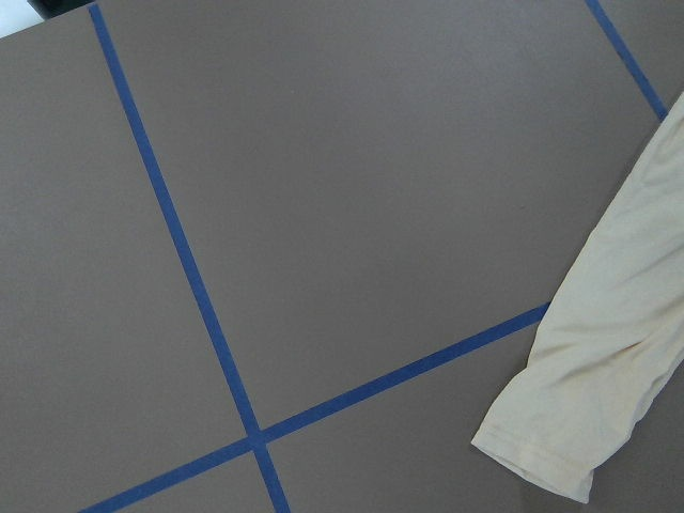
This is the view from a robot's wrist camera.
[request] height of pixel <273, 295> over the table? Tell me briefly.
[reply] Pixel <273, 295> is 0.0 cm above the table.
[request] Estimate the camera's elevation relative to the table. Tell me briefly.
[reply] The camera is 37.3 cm above the table.
